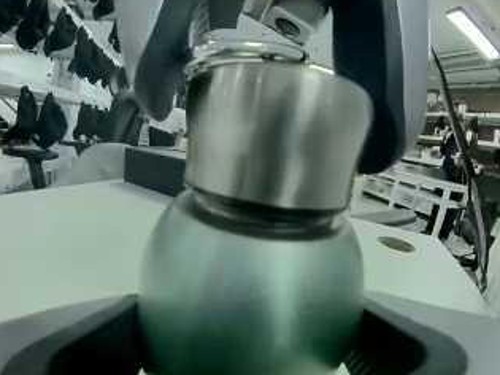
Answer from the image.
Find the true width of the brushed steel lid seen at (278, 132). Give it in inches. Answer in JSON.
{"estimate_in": 1.5}

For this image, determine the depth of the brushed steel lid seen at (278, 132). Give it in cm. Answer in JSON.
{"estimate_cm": 6.2}

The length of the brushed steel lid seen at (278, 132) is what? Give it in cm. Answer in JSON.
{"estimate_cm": 5.4}

